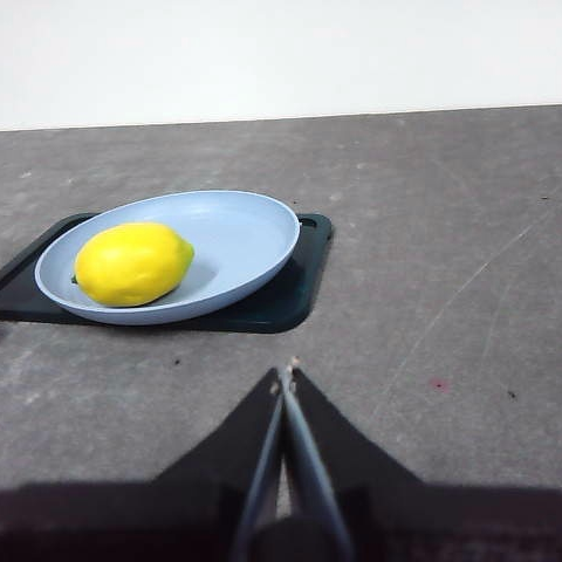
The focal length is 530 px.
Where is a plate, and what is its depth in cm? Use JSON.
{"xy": [242, 233], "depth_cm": 45.0}
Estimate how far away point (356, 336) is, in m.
0.340
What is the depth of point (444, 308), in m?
0.356
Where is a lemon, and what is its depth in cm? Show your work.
Position in the image: (130, 264)
Edges: (75, 264), (189, 264)
Size in the image = 189 - 75 = 114 px
Physical size ≈ 7.4 cm
Depth = focal length × physical size / size in the image = 530 × 7.4 / 114 = 34.4 cm
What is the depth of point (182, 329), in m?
0.366
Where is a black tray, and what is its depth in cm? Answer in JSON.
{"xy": [279, 307], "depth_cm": 36.6}
